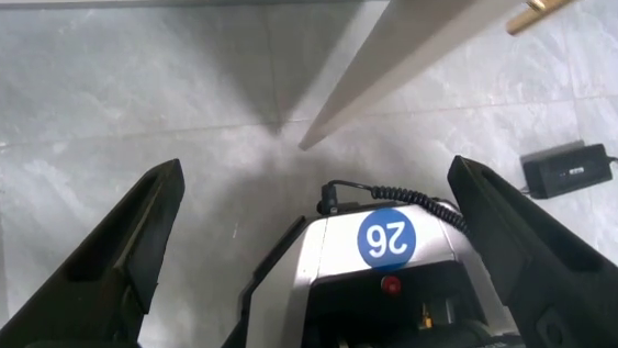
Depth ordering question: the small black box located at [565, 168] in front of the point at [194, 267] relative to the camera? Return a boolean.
false
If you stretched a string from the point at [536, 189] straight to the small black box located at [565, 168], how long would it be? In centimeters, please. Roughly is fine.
roughly 8 cm
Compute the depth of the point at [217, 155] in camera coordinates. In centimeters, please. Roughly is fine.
roughly 73 cm
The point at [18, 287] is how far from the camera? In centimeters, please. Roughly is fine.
roughly 63 cm
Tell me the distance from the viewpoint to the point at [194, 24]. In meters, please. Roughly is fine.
roughly 0.70 m
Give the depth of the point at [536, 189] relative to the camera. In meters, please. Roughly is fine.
roughly 0.89 m
